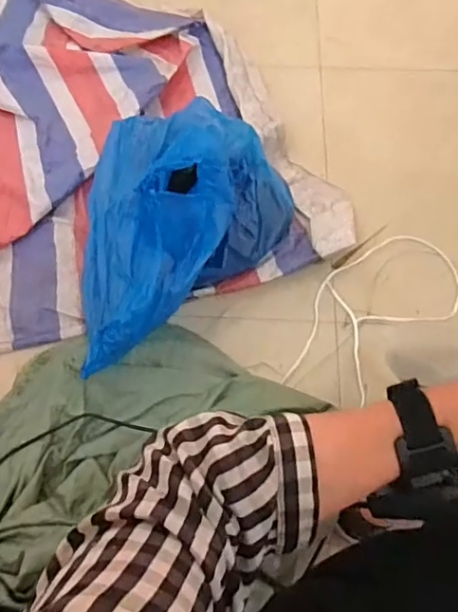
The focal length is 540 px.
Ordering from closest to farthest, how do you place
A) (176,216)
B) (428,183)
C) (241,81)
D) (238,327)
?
(176,216)
(238,327)
(428,183)
(241,81)

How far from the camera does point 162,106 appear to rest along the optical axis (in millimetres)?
1102

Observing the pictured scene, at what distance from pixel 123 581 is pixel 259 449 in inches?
4.63

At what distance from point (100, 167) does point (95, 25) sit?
487 mm

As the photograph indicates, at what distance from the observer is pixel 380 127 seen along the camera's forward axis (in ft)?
3.495

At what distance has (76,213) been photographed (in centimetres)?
95.8

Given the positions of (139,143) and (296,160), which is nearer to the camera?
(139,143)

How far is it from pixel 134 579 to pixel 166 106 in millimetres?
1018

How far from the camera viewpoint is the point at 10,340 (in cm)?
87.2

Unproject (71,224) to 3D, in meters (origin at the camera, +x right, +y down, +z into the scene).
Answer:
(-0.283, -0.147, 0.955)

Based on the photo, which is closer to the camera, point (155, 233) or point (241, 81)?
point (155, 233)

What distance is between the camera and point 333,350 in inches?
34.27

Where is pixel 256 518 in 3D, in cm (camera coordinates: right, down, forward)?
(1.6, 12.0, 31.8)

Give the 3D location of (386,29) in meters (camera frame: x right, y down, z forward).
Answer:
(0.366, -0.642, 1.213)

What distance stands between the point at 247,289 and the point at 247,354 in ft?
0.353

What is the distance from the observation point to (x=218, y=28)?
1162 millimetres

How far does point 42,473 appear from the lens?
0.768 metres

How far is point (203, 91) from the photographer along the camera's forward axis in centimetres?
112.4

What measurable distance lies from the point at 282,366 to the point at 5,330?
45.2 cm

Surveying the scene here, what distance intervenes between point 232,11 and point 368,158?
548 mm

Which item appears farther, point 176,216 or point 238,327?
point 238,327

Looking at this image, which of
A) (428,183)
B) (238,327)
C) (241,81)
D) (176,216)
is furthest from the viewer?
(241,81)

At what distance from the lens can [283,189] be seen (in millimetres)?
954
